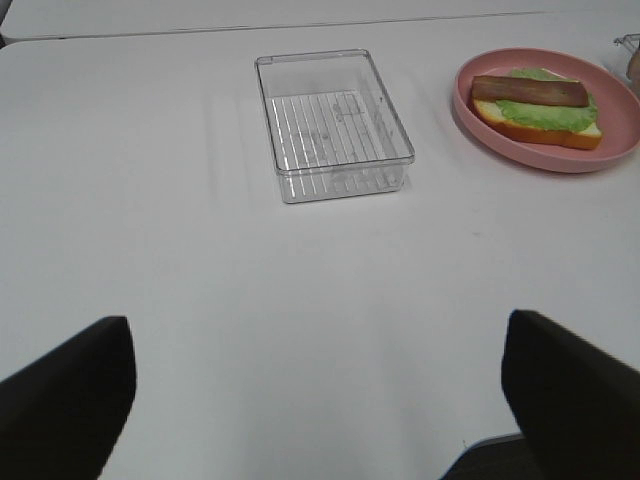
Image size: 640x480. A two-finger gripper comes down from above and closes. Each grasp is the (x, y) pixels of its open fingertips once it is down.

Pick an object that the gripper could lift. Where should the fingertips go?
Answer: [[359, 108], [394, 102]]

